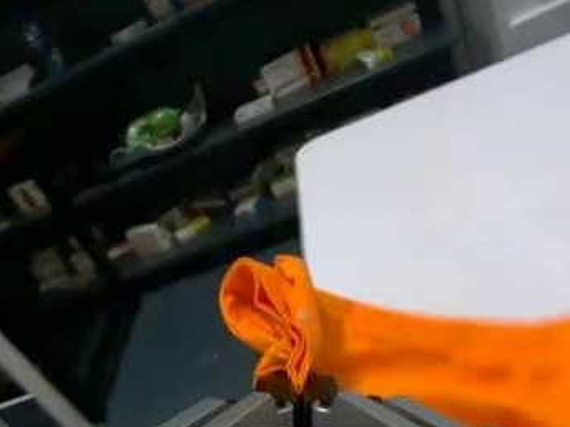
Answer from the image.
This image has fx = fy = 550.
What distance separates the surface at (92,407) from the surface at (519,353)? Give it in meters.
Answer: 1.543
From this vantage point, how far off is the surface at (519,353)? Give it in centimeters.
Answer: 28.7
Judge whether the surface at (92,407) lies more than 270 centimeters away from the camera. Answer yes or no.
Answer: no
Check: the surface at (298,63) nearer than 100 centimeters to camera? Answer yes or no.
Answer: no
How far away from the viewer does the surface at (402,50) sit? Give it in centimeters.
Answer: 170.8
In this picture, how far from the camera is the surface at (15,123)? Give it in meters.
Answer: 1.974
